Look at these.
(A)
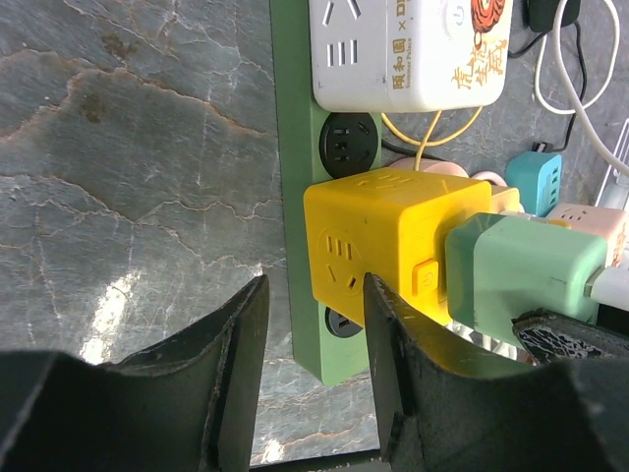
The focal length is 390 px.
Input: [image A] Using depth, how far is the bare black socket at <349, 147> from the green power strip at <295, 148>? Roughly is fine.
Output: 26 mm
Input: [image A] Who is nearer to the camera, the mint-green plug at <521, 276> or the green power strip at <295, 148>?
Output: the mint-green plug
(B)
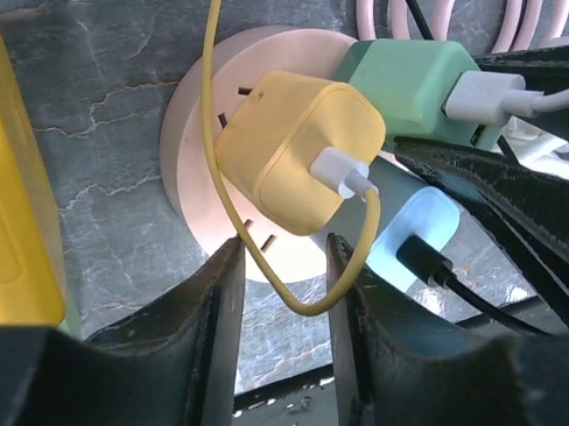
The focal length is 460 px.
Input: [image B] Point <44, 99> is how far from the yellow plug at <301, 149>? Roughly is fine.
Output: 97 mm
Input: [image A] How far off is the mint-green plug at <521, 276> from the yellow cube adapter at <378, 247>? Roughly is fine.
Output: 49 mm
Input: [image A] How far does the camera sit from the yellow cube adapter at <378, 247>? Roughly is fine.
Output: 144 mm
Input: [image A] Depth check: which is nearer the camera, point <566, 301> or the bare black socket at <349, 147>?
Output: point <566, 301>
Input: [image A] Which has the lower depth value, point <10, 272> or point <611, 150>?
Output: point <10, 272>
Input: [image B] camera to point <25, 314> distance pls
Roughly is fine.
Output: 87 mm
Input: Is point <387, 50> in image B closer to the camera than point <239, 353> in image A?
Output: no
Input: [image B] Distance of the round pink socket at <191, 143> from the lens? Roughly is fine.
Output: 151 mm
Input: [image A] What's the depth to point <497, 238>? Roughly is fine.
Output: 124 mm
